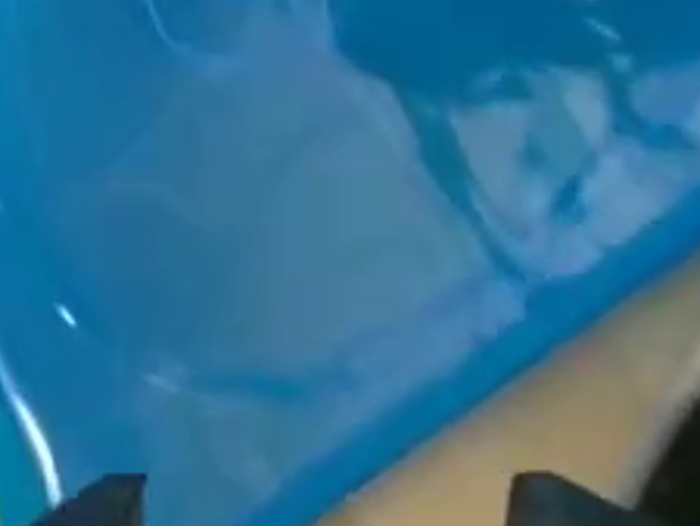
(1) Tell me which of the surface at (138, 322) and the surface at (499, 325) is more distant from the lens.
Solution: the surface at (138, 322)
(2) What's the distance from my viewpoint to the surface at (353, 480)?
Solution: around 15.1 centimeters
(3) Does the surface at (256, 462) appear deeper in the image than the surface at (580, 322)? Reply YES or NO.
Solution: YES
